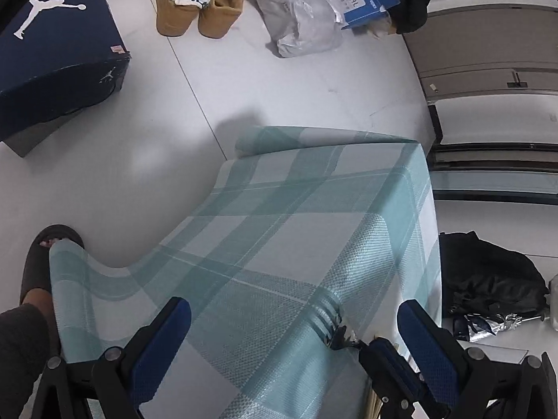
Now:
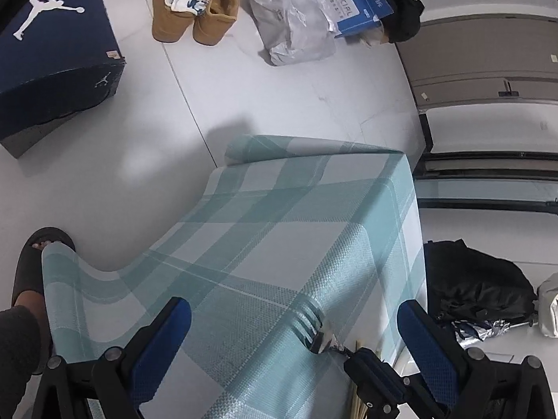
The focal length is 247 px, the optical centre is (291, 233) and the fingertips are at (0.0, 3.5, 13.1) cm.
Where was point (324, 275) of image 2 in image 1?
[344, 268]
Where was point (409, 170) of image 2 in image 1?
[424, 159]
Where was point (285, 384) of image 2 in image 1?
[302, 382]
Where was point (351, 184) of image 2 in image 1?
[367, 174]
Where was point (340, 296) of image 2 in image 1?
[359, 289]
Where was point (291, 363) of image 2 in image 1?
[309, 360]
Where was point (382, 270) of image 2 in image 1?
[399, 262]
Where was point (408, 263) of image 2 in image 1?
[424, 254]
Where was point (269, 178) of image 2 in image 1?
[282, 170]
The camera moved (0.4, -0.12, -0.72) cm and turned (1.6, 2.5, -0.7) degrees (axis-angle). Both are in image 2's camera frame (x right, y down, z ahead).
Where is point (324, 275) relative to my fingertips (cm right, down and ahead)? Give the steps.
Same point in image 1: (344, 268)
Lens distortion: small
Without the rotation = (344, 268) rotated by (-1.6, -2.5, 0.7) degrees = (333, 275)
Parallax in x = 333 - 324 = 9 px, too small to triangulate
Depth by eye ~ 14.8 cm
Right of the camera = (x - centre x) * depth / focal length = (324 - 291) * 14.8 / 247 = 2.0 cm
Down from the camera = (y - centre y) * depth / focal length = (275 - 233) * 14.8 / 247 = 2.5 cm
From the fingertips = (right, down, depth) - fingertips = (2.0, 2.5, 14.8) - (0.0, 3.5, 13.1) = (2.0, -1.0, 1.7) cm
Would closing now pinch that exact spot? no
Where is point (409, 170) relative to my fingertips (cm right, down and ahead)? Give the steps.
Same point in image 1: (424, 159)
Lens distortion: too large to triangulate
Depth by eye ~ 26.1 cm
Right of the camera ~ 13.9 cm
Down from the camera ~ -7.4 cm
From the fingertips = (right, down, depth) - fingertips = (13.9, -7.4, 26.1) - (0.0, 3.5, 13.1) = (13.9, -10.9, 13.0) cm
Would closing now pinch that exact spot? no
